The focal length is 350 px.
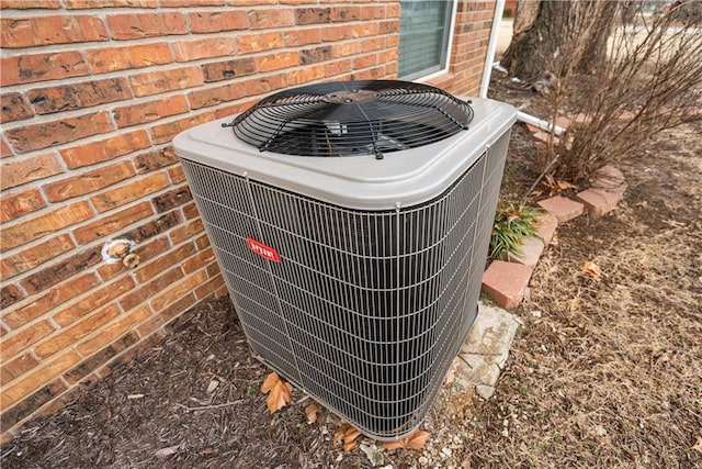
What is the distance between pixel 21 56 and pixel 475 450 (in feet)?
6.28

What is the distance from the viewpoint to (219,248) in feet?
3.95

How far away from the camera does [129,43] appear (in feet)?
3.80

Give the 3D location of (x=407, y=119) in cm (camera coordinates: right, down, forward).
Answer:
(16, -32, 95)

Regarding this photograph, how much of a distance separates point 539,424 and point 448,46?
2917mm

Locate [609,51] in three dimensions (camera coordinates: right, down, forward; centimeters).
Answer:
(178, -126, 239)

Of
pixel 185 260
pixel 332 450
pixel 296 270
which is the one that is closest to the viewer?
pixel 296 270

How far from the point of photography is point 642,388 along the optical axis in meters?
1.48

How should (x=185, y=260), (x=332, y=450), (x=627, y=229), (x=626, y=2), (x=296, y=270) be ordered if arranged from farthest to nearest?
(x=627, y=229)
(x=626, y=2)
(x=185, y=260)
(x=332, y=450)
(x=296, y=270)

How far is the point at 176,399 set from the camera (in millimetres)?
1396

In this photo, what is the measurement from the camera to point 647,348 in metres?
1.64

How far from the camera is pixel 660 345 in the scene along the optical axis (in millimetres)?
1647

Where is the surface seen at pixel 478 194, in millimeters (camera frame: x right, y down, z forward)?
(390, -120, 1057)

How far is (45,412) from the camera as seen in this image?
51.0 inches

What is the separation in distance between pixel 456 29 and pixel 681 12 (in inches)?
58.9

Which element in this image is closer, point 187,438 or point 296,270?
point 296,270

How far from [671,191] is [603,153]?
818mm

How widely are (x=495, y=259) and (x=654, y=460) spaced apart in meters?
1.07

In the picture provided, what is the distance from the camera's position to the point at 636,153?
2.78 metres

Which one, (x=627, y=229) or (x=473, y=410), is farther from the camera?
(x=627, y=229)

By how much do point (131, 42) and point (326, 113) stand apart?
2.47 feet

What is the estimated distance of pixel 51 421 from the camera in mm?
1301

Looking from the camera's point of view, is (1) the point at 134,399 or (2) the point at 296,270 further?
(1) the point at 134,399
